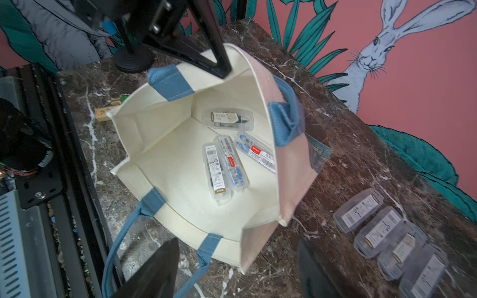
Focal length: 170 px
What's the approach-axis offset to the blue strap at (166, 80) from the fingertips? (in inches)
About 5.2 inches
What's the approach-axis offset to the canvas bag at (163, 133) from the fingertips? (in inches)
About 9.9 inches
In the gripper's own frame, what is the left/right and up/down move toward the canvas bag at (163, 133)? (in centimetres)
Left by 15.0 centimetres / down by 3.0 centimetres
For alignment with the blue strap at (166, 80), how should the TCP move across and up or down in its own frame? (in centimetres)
Left by 7.7 centimetres / up by 7.3 centimetres
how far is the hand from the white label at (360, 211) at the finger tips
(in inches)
About 15.9 inches
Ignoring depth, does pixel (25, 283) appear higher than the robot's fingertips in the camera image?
No
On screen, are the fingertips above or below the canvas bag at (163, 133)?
Below
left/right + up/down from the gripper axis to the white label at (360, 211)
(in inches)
Right by 11.0 inches / down by 7.5 inches
